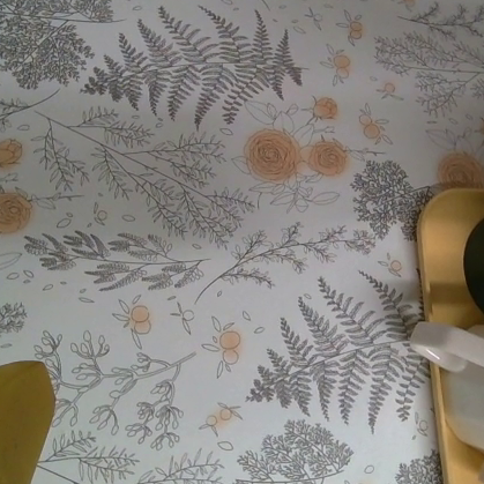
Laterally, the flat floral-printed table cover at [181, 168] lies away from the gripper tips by 6.0 centimetres to the left.
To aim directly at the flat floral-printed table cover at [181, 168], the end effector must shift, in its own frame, down.
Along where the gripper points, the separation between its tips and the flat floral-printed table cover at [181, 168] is 21.8 centimetres.
